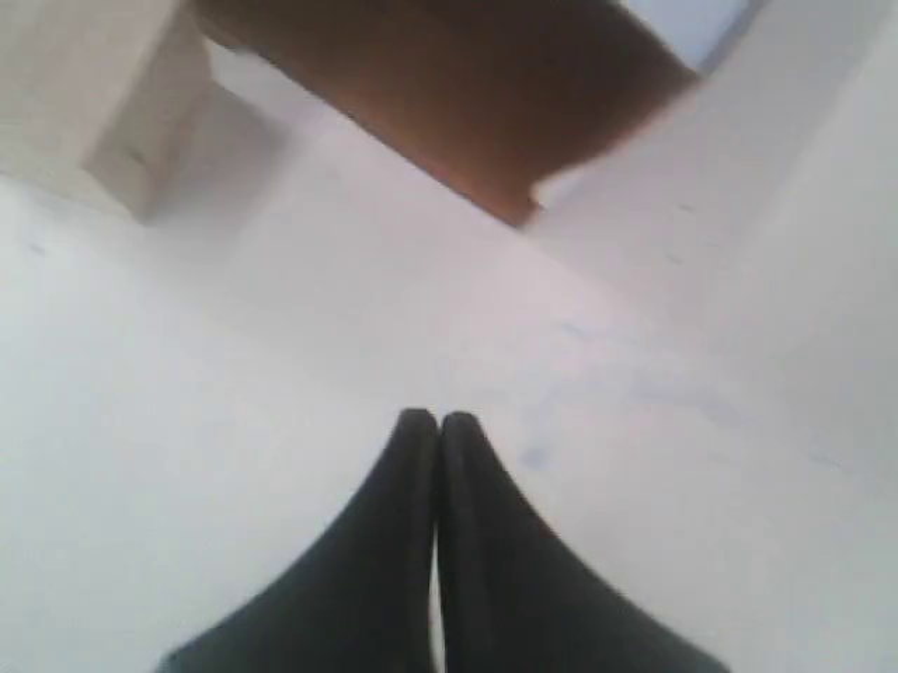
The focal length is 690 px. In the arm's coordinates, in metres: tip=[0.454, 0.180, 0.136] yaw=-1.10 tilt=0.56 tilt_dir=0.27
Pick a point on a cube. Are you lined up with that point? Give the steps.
Cube: at (98, 84)
Spot straight below the gripper: (398, 472)
Offset right in the image ≈ -0.091 m
Offset up in the image ≈ 0.108 m
Image right, in the arm's axes = (cos(yaw), sin(yaw)) = (cos(-1.10), sin(-1.10)) = (0.454, -0.891)
Image up, in the arm's axes = (-sin(yaw), cos(yaw)) = (0.891, 0.454)
Move = offset right × image right + offset up × image up = -0.091 × (0.454, -0.891) + 0.108 × (0.891, 0.454) = (0.055, 0.130) m
Target = tip + move = (0.454, 0.180) + (0.055, 0.130) = (0.509, 0.310) m
Distance to move = √(0.055² + 0.130²) = 0.141 m
Lined up (within 0.02 m)? 0.141 ≥ 0.02, so no
